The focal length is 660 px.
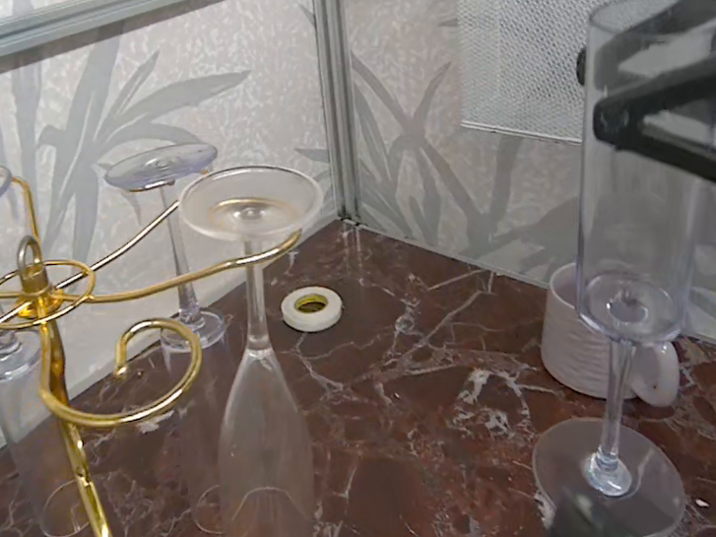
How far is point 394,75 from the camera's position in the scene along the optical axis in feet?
3.12

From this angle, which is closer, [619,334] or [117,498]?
[619,334]

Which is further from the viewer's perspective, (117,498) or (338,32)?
(338,32)

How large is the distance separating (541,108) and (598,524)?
0.69m

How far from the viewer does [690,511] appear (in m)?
0.61

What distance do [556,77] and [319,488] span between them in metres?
0.46

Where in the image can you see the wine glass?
[638,226]

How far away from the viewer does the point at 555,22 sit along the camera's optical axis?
724 mm

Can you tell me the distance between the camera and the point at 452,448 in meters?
0.67

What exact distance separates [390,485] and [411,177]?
0.49 meters

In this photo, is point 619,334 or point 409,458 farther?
point 409,458

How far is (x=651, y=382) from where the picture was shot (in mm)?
676

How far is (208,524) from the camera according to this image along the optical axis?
0.58m

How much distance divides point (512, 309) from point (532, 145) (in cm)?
19.8

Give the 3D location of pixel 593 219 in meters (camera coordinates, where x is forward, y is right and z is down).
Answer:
(0.314, 0.097, -0.023)

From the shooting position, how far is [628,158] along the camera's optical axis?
0.29 meters

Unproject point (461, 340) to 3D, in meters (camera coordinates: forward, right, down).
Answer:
(0.789, 0.103, 0.067)

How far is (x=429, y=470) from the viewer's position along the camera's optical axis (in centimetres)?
64.6

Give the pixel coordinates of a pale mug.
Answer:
[599,346]
